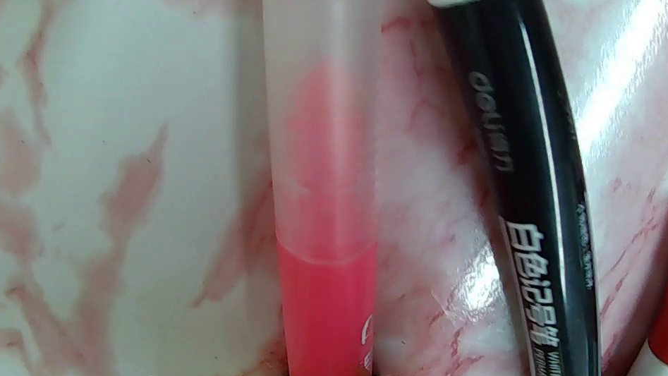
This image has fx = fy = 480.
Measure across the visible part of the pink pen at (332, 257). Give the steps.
True size ~ 1.4 cm
Opposite edges: (279, 257), (376, 257)
Size in the image = 376 - 279 = 97 px
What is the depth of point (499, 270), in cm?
8.1
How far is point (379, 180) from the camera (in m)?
0.07
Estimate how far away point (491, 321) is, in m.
0.09
